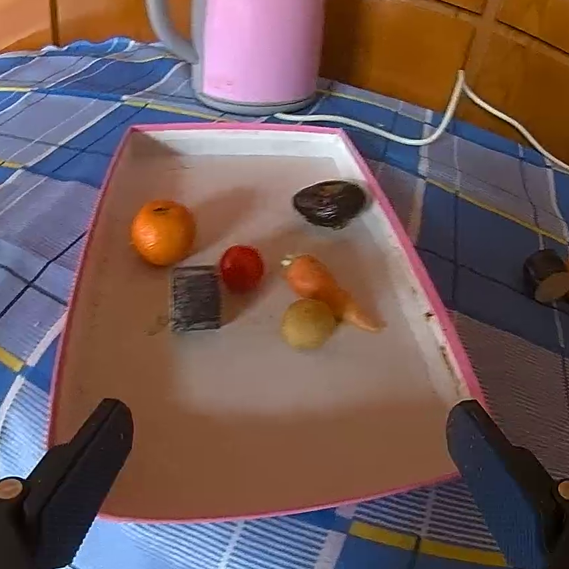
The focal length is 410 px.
closer one (the pink kettle located at (x=252, y=50), the yellow fruit located at (x=308, y=321)): yellow fruit
the carrot located at (x=308, y=276)–the yellow fruit located at (x=308, y=321) distance (cm): 3
the yellow fruit located at (x=308, y=321)_width (cm): 3
measured depth of the carrot located at (x=308, y=276) (cm): 23
the tomato located at (x=242, y=267) depth (cm): 22
